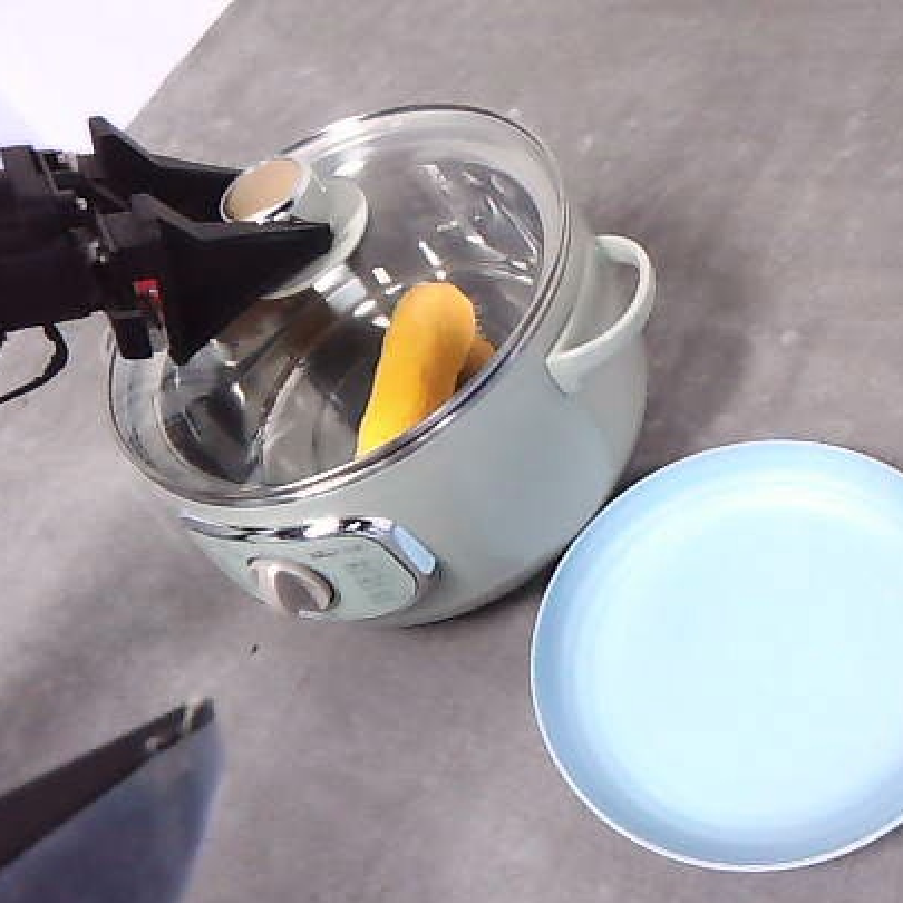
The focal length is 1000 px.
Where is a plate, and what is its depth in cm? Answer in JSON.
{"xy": [761, 647], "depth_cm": 44.5}
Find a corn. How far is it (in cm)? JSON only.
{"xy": [415, 369], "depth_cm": 50.0}
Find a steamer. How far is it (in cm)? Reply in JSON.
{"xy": [451, 478], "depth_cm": 41.9}
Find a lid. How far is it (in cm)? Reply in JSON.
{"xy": [348, 293], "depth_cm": 54.9}
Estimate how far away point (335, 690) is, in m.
0.52
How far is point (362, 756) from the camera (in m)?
0.49
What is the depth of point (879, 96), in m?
0.60
